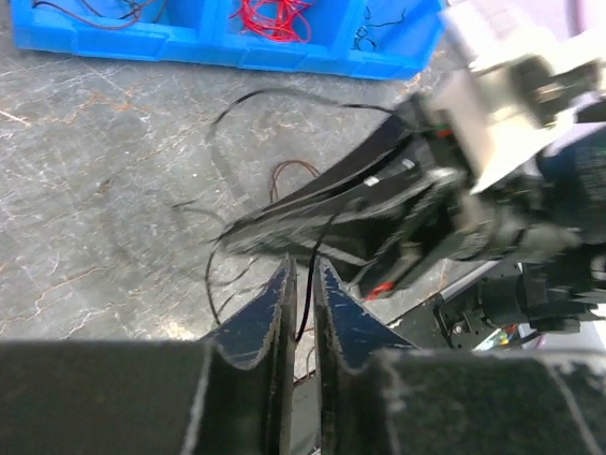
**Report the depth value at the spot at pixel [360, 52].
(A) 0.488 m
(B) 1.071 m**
(A) 0.488 m

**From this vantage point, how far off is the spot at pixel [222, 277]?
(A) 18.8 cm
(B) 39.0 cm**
(B) 39.0 cm

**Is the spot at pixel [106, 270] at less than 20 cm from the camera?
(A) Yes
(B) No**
(B) No

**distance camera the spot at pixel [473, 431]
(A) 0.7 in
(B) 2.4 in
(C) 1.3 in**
(C) 1.3 in

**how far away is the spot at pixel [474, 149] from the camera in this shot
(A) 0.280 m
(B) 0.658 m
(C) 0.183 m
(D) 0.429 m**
(C) 0.183 m

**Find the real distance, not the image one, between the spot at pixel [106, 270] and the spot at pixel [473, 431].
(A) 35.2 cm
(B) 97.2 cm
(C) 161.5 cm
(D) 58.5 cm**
(A) 35.2 cm

